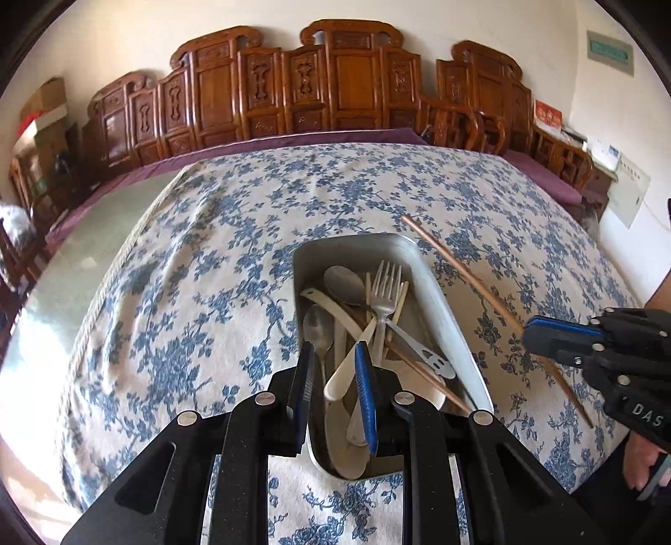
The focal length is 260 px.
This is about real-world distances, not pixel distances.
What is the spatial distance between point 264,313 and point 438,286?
0.17 m

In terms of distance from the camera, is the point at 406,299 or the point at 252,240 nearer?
the point at 406,299

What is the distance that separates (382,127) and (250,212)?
42.62 inches

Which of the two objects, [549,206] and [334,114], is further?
[334,114]

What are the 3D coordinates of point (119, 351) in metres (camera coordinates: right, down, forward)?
(-0.253, 0.078, 0.216)

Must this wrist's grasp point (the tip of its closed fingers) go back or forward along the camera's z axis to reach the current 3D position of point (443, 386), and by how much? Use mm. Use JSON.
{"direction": "forward", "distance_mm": 45}

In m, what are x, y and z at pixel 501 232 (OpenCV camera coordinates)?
(0.276, -0.087, 0.357)

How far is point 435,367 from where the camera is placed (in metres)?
0.19

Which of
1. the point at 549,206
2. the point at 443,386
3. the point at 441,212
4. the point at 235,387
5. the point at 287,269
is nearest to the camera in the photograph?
the point at 443,386

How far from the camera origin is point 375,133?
1.07 m

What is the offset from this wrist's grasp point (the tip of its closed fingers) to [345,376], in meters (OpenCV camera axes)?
(0.007, 0.027, 0.037)

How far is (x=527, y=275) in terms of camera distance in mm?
292

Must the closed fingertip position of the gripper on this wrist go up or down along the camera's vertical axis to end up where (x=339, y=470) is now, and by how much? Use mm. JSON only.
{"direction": "down", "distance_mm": 82}

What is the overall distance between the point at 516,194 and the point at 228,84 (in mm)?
1330

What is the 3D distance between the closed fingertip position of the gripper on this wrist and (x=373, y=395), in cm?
4.8

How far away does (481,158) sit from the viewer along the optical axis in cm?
61.6

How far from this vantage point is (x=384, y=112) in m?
1.08

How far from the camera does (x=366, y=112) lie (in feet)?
3.54

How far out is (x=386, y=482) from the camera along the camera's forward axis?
0.15 metres

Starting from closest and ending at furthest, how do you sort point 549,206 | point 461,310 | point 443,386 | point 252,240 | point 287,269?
point 443,386
point 461,310
point 287,269
point 252,240
point 549,206

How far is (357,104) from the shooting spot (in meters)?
1.05

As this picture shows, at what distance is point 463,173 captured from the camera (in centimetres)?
51.7

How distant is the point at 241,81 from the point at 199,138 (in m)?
0.38

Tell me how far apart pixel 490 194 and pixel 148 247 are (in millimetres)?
662

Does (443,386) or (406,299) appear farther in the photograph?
(406,299)

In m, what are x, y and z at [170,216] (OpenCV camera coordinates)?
(-0.315, -0.132, 0.407)

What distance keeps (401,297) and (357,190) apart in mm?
252
